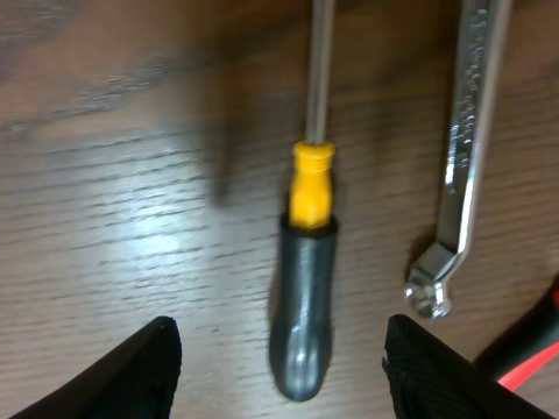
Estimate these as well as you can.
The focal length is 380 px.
**Question:** What's the depth of point x=195, y=210 in this frame in meters? No need to be exact.
**Answer:** Estimated at 0.12 m.

**Question:** Out of point x=297, y=89 and point x=132, y=392, which is closer in?
**Answer:** Point x=132, y=392 is closer to the camera.

**Question:** How far into the scene is point x=170, y=201, counting from the camera in meters? No need to be exact.
**Answer:** I'd say 0.12 m.

**Question:** distance camera point x=97, y=126
I need it in meters. No need to be exact.
**Answer:** 0.10 m, roughly.

**Question:** which is deeper point x=335, y=352 or point x=29, y=168
**Answer:** Point x=335, y=352 is further.

**Question:** what is distance between point x=132, y=392 and point x=29, y=168
I need it in meters. No need to be exact.
**Answer:** The distance is about 0.08 m.

